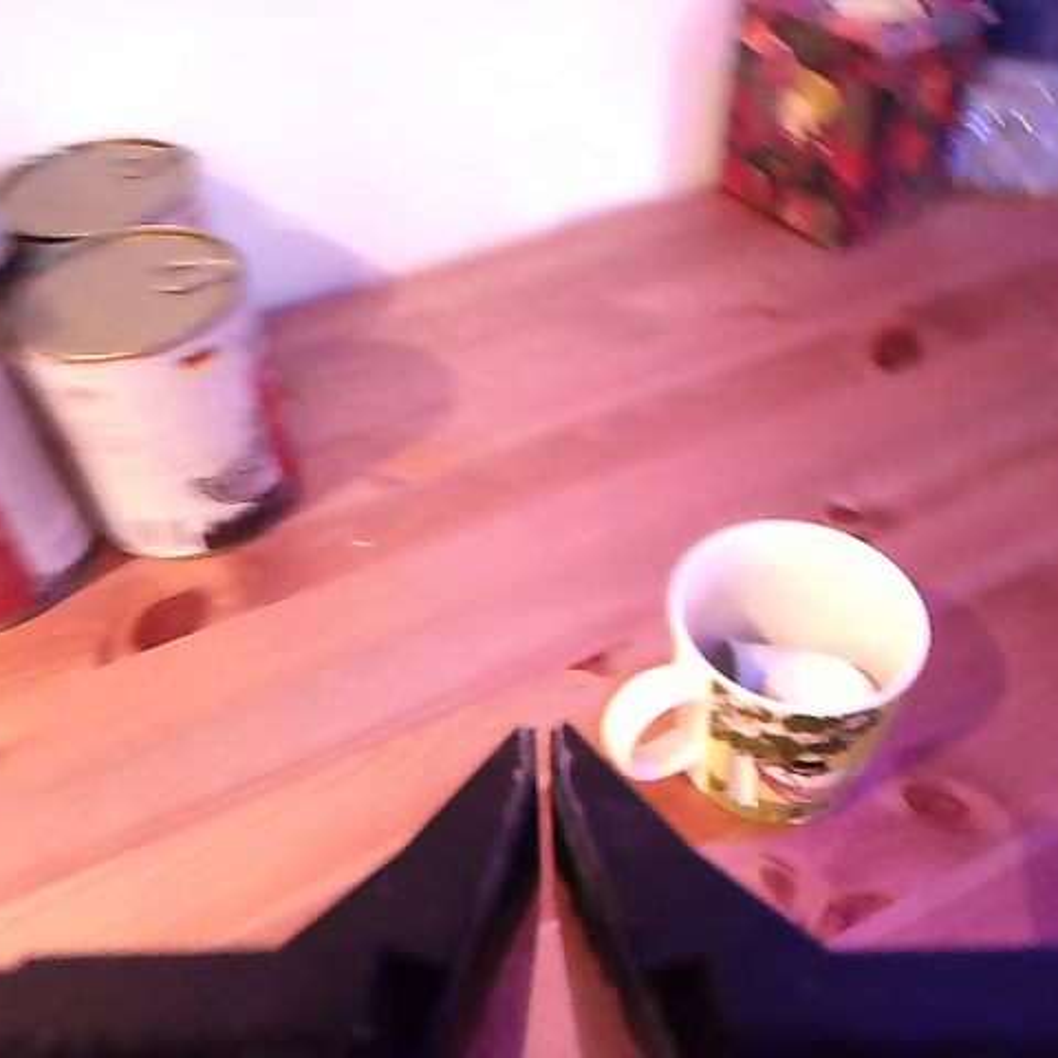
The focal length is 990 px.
The cup near (799, 585) width? roughly 7.4 cm
Camera distance of the cup near (799, 585)? roughly 36.5 cm
What is the true length of the cup near (799, 585), not its size in pixels? roughly 10.5 cm
